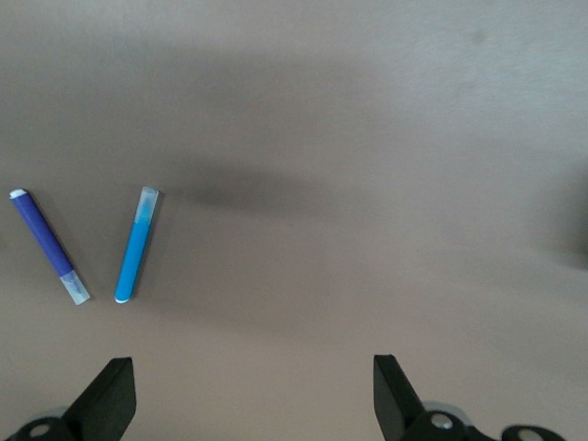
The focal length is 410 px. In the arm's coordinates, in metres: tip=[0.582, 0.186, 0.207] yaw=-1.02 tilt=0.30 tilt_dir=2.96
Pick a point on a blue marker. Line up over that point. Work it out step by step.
Blue marker: at (149, 195)
Where the gripper would land: (315, 205)
Error right in the picture ≈ -0.154 m
Error up in the picture ≈ 0.003 m
Picture right, in the arm's axes = (cos(yaw), sin(yaw)) = (cos(-1.02), sin(-1.02)) = (0.523, -0.852)
Picture up, in the arm's axes = (-sin(yaw), cos(yaw)) = (0.852, 0.523)
Move = error right × picture right + error up × picture up = -0.154 × (0.523, -0.852) + 0.003 × (0.852, 0.523) = (-0.078, 0.133) m
Goal = tip + move = (0.582, 0.186) + (-0.078, 0.133) = (0.504, 0.319) m
Distance to move = √((-0.078)² + 0.133²) = 0.154 m
Lined up before moving (within 0.02 m)? 0.154 ≥ 0.02, so no
